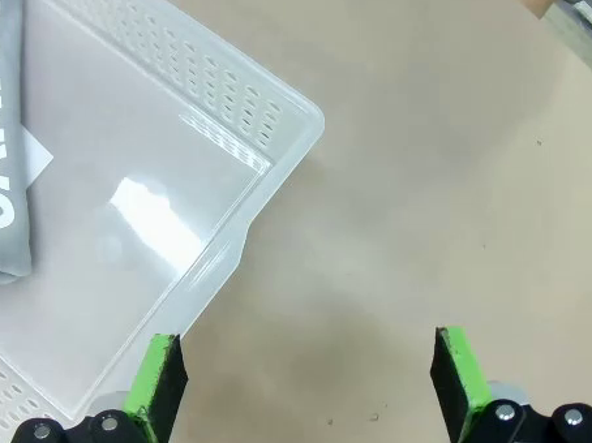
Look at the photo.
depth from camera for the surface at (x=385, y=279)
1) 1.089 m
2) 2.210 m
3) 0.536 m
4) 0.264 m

4

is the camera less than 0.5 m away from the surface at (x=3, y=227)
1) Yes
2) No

1

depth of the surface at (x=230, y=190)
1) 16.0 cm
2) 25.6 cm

2

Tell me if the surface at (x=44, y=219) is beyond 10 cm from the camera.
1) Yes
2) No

1

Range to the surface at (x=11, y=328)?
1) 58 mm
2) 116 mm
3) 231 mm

3

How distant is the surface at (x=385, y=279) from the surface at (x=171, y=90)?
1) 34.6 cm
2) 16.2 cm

2

